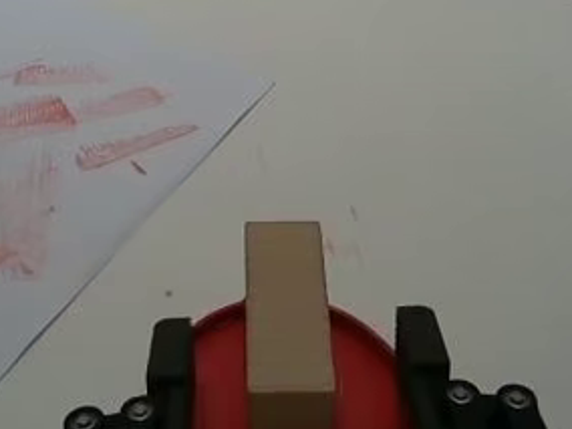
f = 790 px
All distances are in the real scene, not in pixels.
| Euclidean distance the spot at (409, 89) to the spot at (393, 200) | 0.059 m |
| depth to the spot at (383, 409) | 0.173 m |
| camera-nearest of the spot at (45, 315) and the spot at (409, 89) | the spot at (45, 315) |
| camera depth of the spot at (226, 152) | 0.270 m |
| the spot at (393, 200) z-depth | 0.261 m |
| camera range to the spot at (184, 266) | 0.237 m |
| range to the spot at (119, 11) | 0.320 m |
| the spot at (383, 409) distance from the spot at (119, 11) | 0.212 m |
